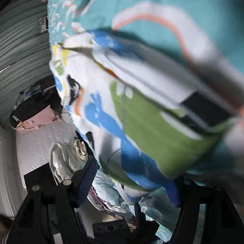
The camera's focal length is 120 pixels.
Question: At what distance from the camera does pixel column 109, row 189 appear?
Options: 0.51 m | 0.27 m
Answer: 0.51 m

Question: Work out how far pixel column 63, row 132 is from the camera's viewpoint.
Options: 3.51 m | 1.86 m
Answer: 1.86 m

Question: Is pixel column 71, row 133 in excess of 3.7 m from the lens?
Options: Yes | No
Answer: No

Question: how far away is pixel column 67, row 135 from the camera in this shot
Options: 1.83 m | 0.85 m | 3.95 m
Answer: 1.83 m

Question: How far away does pixel column 75, row 155 sit from the point where this was shot?
Options: 0.13 m | 0.23 m | 0.70 m | 0.40 m
Answer: 0.70 m

Question: In this picture, how far from the camera is pixel column 49, row 115?
Options: 1.84 m | 1.07 m
Answer: 1.84 m

Question: Camera-to-pixel column 48, row 62 range?
Options: 1.67 m | 2.54 m | 1.10 m
Answer: 1.67 m

